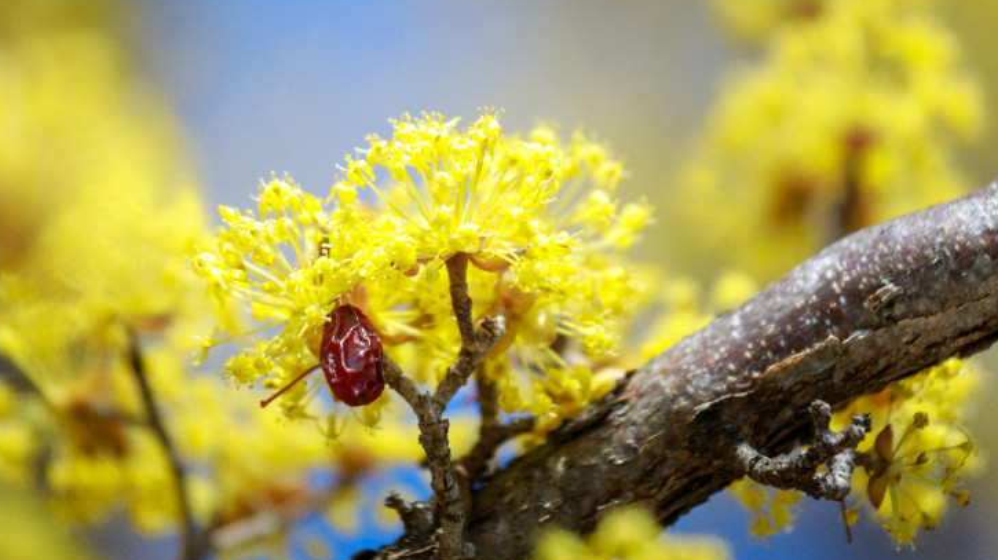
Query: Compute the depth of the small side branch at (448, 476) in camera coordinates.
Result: The depth is 0.162 m.
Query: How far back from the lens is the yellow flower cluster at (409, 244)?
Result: 0.159 m from the camera.
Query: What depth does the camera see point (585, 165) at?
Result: I'd estimate 0.183 m.
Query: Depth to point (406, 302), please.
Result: 0.172 m, roughly.
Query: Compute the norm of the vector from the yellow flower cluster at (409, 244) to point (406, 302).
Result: Somewhere around 0.015 m.
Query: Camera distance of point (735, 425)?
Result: 0.169 m or so.
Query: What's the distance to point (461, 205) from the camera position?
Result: Close to 0.165 m.
